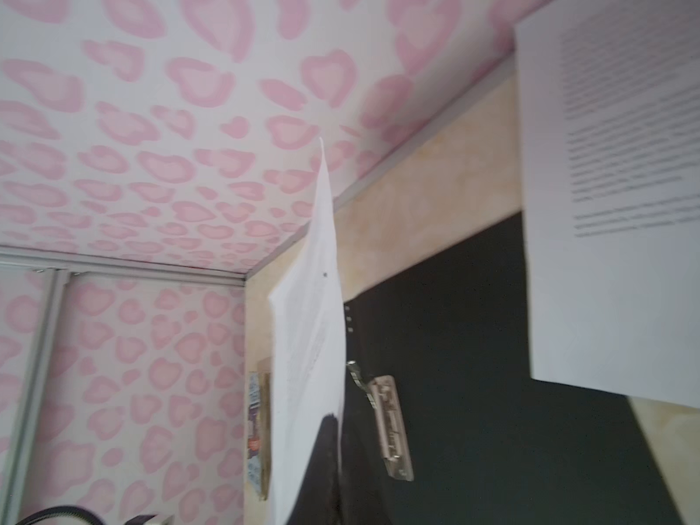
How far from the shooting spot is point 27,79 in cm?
27.4

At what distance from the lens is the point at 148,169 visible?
40.8 cm

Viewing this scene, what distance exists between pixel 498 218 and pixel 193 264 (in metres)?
0.713

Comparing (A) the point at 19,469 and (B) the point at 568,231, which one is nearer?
(B) the point at 568,231

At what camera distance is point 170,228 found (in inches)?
22.13

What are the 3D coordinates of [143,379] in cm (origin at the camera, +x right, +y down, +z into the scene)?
(-47.7, 25.2, 65.6)

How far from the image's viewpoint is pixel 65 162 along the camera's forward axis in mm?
376

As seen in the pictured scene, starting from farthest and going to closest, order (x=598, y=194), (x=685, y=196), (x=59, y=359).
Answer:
(x=59, y=359) → (x=598, y=194) → (x=685, y=196)

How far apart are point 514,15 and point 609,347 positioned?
27.4 centimetres

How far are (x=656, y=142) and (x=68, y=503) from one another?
95.3 cm

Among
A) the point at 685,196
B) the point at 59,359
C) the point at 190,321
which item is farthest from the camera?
the point at 190,321

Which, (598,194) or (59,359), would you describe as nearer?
(598,194)

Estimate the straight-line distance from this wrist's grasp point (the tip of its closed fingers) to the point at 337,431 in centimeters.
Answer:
1.2

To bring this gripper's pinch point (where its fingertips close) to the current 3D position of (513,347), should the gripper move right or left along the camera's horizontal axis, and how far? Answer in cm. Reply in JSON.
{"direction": "right", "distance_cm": 14.3}

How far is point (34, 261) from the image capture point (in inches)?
22.26

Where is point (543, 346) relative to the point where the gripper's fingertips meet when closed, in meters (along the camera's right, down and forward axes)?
(0.157, 0.011, 0.145)

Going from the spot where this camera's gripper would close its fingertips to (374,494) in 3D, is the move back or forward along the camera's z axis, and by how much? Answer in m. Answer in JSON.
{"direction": "back", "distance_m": 0.030}

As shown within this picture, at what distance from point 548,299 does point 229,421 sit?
30.43 inches

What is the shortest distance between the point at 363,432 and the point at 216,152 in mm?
396

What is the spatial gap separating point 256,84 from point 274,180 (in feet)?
0.531

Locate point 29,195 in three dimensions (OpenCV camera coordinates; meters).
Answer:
(-0.493, -0.096, 0.428)

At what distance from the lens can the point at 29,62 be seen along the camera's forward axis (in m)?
0.261

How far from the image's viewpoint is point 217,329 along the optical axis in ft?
2.572

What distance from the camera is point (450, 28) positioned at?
27.8 cm

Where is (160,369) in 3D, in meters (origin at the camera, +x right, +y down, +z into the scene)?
(-0.453, 0.240, 0.680)

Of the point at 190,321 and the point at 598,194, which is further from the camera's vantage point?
the point at 190,321

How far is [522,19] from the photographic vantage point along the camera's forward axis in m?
0.278
